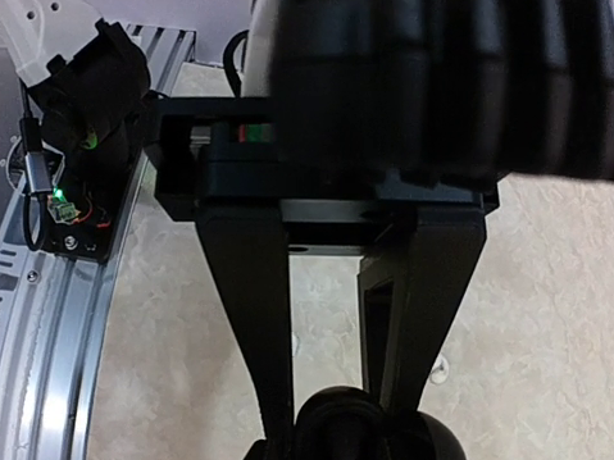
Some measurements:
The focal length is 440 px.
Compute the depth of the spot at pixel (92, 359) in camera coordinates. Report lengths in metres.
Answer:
0.314 metres
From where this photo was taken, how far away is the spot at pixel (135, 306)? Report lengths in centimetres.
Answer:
34.2 centimetres
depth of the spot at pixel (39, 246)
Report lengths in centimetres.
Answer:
33.1 centimetres
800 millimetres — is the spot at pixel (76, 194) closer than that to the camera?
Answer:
yes
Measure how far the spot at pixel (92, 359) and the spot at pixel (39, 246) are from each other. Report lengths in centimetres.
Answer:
10.9 centimetres
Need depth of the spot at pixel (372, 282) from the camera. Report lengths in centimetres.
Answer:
13.5 centimetres
